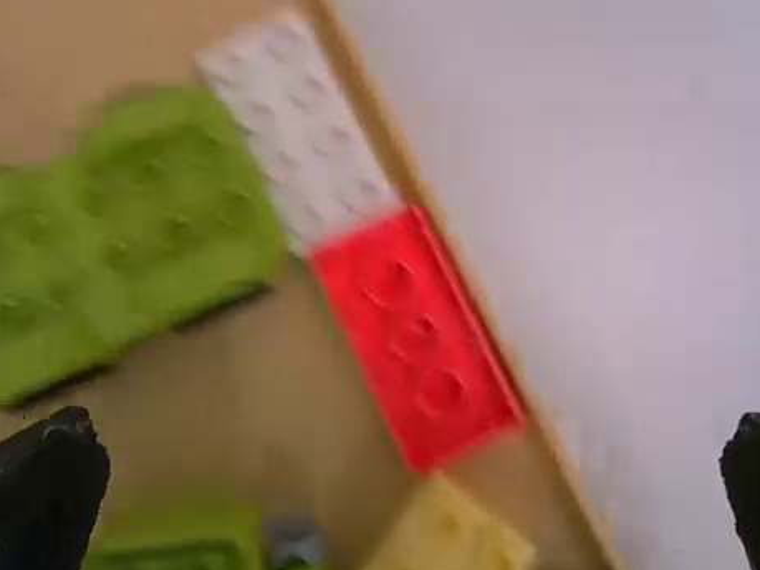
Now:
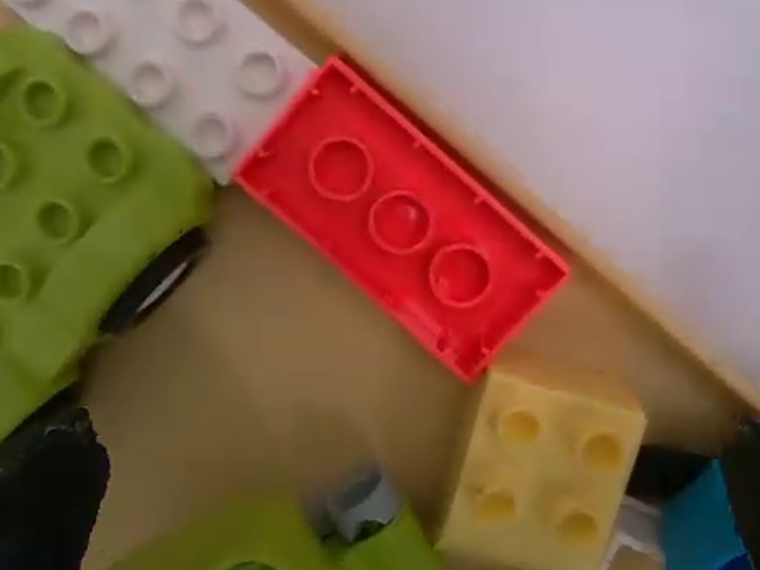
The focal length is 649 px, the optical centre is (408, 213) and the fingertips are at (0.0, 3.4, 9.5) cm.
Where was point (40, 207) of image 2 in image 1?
[165, 218]
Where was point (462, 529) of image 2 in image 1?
out of view
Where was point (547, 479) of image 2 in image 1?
out of view
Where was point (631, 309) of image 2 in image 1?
[555, 470]
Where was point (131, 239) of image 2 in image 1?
[221, 268]
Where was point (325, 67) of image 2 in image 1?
[407, 209]
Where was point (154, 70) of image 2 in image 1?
[287, 160]
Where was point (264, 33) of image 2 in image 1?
[375, 171]
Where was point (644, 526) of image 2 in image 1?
out of view
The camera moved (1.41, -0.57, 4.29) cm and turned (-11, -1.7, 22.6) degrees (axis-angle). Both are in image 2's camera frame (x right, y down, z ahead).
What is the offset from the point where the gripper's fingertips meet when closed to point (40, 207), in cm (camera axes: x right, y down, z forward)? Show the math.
In image 1: (165, 218)
Lens distortion: small
With the camera's turn undone = (165, 218) rotated by (11, 1.7, -22.6) degrees = (182, 185)
Disparity in x = 182 − 40 = 142 px
Pixels from centre = 182 − 408 = -226 px
Depth = (focal length × move right − pixels from centre × move ahead) / disparity = (649 × 1.41 − (-226) × 4.29) / 142 = (915.09 − (-969.54)) / 142 = 1884.63 / 142 = 13.3 cm
Right of the camera = (x − centre x) × depth / focal length = (40 − 408) × 13.3 / 649 = -7.5 cm
Down from the camera = (y − centre y) × depth / focal length = (207 − 213) × 13.3 / 649 = -0.1 cm
From the fingertips = (right, down, depth) − fingertips = (-7.5, -0.1, 13.3) − (0.0, 3.4, 9.5) = (-7.5, -3.5, 3.8) cm
Between the fingers? no
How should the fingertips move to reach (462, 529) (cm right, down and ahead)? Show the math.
In image 1: out of view, so can't triangulate
Depth ≈ 13.2 cm
Right of the camera = (x − centre x) × depth / focal length = (462 − 408) × 13.2 / 649 = 1.1 cm
Down from the camera = (y − centre y) × depth / focal length = (529 − 213) × 13.2 / 649 = 6.4 cm
From the fingertips = (right, down, depth) − fingertips = (1.1, 6.4, 13.2) − (0.0, 3.4, 9.5) = (1.1, 3.0, 3.7) cm
Between the fingers? no
